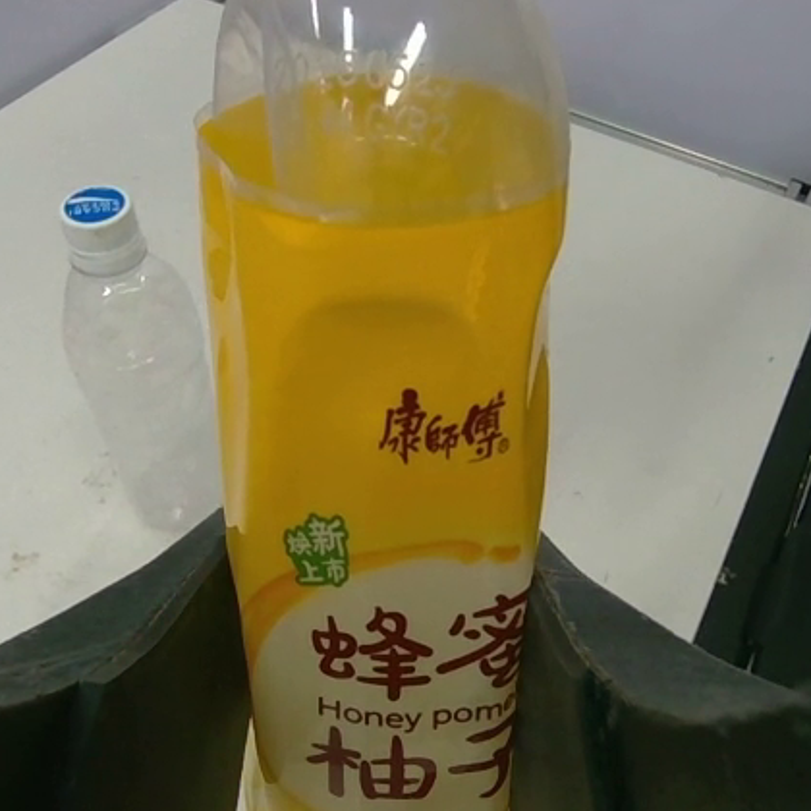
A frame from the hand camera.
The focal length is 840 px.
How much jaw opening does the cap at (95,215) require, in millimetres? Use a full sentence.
Side to side, the width of the cap at (95,215) is about 28 mm.
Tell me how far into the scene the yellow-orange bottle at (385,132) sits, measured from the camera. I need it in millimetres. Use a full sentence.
Along the camera's viewing axis, the yellow-orange bottle at (385,132) is 79 mm out.
